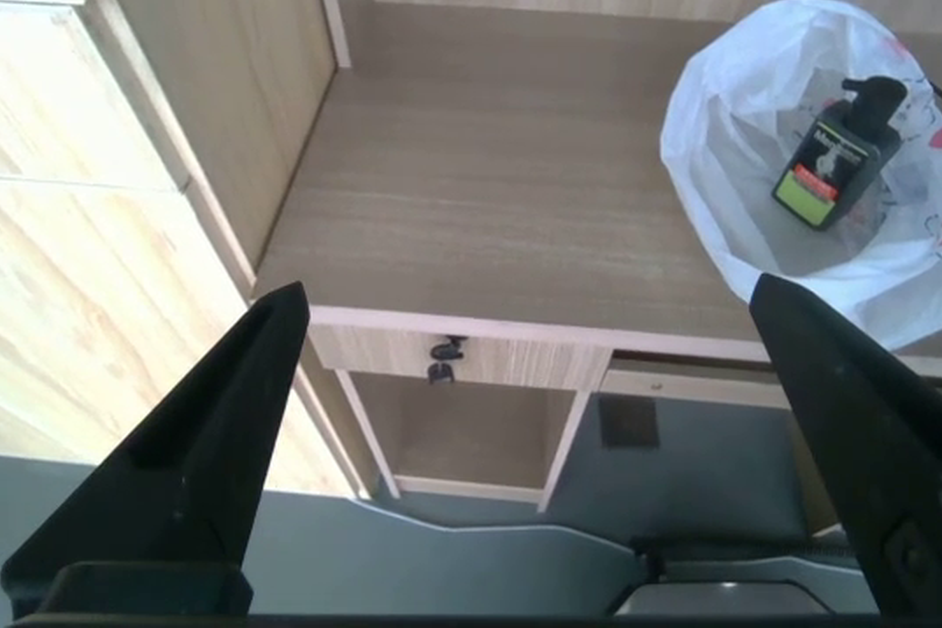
If I add a logo on one half, which half keeps it off the bag at x=760, y=81, right or left?
left
To move the bottle at x=849, y=144 farther from the middle of the picture, which way would it have to go, right or left?
right
Would a small pan to the right move the bottle at x=849, y=144 closer to the edge of the picture?
no
